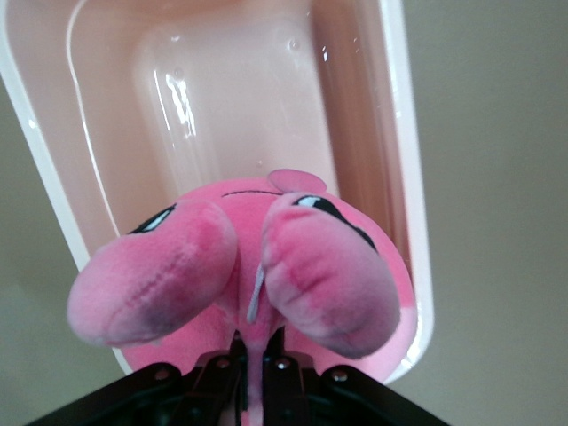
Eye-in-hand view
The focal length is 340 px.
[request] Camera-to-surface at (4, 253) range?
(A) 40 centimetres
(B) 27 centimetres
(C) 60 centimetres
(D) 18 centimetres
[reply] (A) 40 centimetres
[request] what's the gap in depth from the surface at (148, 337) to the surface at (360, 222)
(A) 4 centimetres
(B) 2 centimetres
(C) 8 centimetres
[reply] (C) 8 centimetres
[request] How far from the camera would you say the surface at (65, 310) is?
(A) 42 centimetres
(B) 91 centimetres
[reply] (A) 42 centimetres
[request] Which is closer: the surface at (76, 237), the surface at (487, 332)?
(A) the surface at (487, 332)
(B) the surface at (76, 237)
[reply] (B) the surface at (76, 237)
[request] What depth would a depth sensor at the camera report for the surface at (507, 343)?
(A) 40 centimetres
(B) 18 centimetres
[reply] (A) 40 centimetres
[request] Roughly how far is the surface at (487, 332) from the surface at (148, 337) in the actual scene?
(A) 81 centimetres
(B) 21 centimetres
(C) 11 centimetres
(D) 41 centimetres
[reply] (D) 41 centimetres
